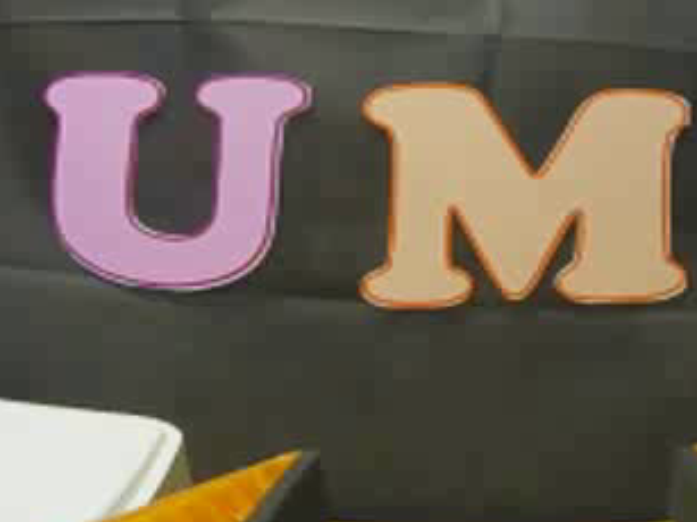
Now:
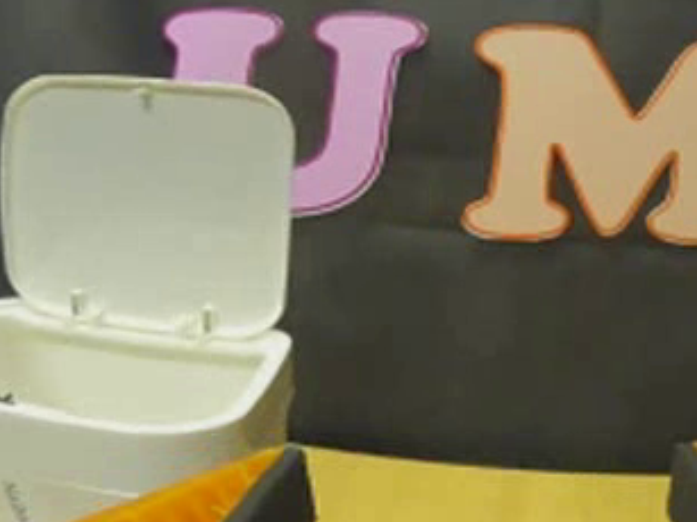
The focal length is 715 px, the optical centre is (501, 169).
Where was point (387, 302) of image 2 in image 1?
[292, 376]
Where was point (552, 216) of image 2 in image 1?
[455, 282]
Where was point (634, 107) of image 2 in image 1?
[533, 164]
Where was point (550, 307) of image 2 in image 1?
[461, 373]
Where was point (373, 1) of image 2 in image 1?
[256, 61]
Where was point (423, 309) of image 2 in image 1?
[328, 382]
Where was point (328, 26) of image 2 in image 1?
[210, 89]
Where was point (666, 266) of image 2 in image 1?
[578, 326]
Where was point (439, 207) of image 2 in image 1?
[336, 277]
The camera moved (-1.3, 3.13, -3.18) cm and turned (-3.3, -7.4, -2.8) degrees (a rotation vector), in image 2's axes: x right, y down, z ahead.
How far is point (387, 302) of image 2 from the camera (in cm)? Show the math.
Same point in image 1: (292, 376)
Lens distortion: too large to triangulate
Estimated depth ≈ 77.3 cm
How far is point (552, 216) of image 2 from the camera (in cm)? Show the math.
Same point in image 1: (455, 282)
Lens distortion: too large to triangulate
Estimated depth ≈ 75.4 cm
